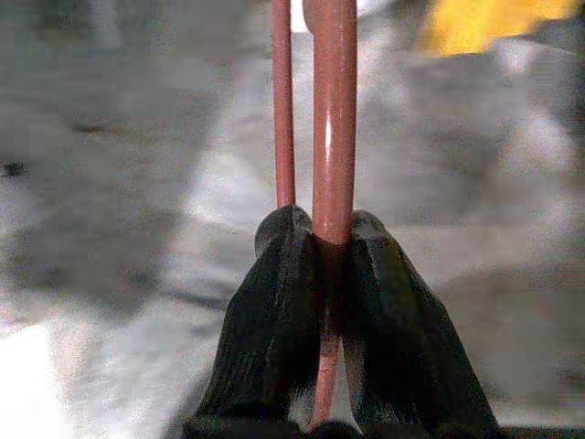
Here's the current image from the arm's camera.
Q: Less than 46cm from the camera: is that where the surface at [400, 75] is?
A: No
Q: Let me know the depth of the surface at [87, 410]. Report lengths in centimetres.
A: Around 64.5cm
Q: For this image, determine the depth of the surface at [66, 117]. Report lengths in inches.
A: Around 32.6in
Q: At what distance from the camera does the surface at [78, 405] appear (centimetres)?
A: Around 64.8cm
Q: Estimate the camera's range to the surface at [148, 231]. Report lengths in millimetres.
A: Around 770mm
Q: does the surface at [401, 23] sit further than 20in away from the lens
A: Yes
